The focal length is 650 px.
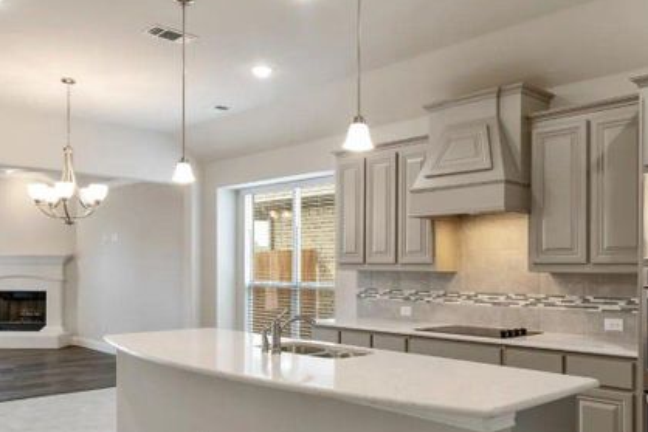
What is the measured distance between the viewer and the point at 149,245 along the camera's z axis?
9108 mm

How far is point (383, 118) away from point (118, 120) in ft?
9.46

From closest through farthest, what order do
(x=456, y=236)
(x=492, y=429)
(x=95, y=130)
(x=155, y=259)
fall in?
(x=492, y=429), (x=456, y=236), (x=95, y=130), (x=155, y=259)

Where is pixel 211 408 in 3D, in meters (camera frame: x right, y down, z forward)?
(-0.59, 1.02, 3.34)

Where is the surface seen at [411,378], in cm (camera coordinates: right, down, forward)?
(34, 65, 250)

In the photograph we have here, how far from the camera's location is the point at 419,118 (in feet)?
17.3

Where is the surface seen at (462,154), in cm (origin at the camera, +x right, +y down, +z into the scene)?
(91, -39, 433)

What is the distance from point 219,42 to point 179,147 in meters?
3.02

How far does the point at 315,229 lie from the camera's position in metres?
6.56

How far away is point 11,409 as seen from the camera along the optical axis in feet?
18.8

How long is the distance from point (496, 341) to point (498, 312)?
789 mm

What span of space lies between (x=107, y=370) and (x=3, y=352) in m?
2.66

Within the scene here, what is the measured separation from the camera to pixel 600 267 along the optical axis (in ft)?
12.4

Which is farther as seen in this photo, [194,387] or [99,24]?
[99,24]

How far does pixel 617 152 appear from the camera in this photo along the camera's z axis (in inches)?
146

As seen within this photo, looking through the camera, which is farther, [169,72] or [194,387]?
[169,72]

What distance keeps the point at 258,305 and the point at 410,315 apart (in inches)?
100

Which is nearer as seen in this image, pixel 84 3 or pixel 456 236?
pixel 84 3

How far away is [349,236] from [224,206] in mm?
2504

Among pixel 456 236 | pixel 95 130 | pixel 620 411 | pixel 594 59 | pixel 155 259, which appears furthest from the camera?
pixel 155 259

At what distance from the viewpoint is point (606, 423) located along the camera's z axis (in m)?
3.43

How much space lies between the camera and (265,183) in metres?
6.90

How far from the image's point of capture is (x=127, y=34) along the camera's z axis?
4.35 meters
